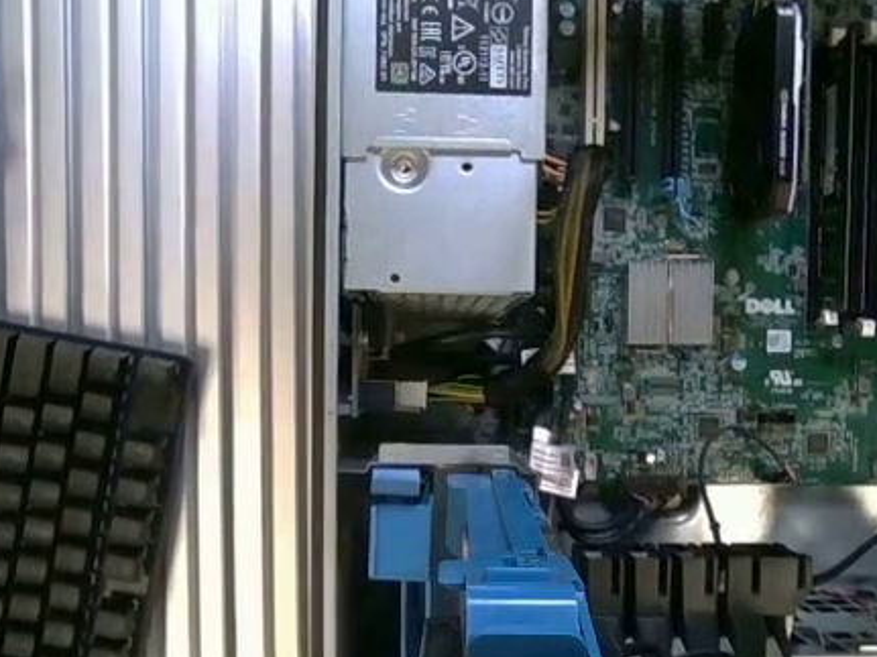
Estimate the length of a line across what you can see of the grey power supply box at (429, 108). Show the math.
Actual size ≈ 6.5 cm
Edge pixels: (342, 107), (543, 110)
Apparent size = sqrt((543 - 342)^2 + (110 - 107)^2) = 201 px
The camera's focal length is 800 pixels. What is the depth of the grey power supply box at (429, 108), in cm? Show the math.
Depth = focal length * actual size / apparent size = 800 * 6.5 / 201 = 25.9 cm
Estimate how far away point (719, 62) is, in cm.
41.2
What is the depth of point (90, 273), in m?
0.427
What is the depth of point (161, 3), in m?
0.422
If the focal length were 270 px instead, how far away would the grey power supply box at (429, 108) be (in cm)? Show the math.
Depth = focal length * actual size / apparent size = 270 * 6.5 / 201 = 8.7 cm
